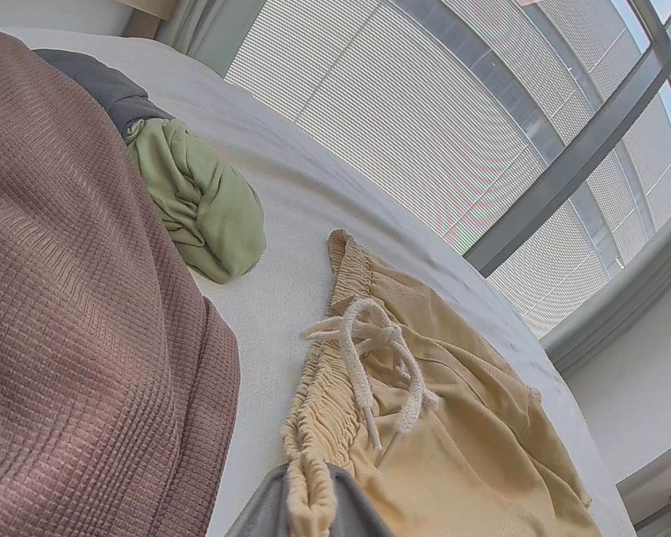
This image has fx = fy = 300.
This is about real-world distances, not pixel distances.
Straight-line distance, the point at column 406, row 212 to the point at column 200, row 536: 1.127 m.
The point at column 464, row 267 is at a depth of 1.024 m.
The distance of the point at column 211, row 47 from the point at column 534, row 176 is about 1.433 m.
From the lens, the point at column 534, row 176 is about 1.289 m away.
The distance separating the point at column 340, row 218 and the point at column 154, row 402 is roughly 0.358 m.
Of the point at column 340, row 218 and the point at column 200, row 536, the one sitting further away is the point at column 340, row 218.
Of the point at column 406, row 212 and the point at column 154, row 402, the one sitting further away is the point at column 406, row 212.
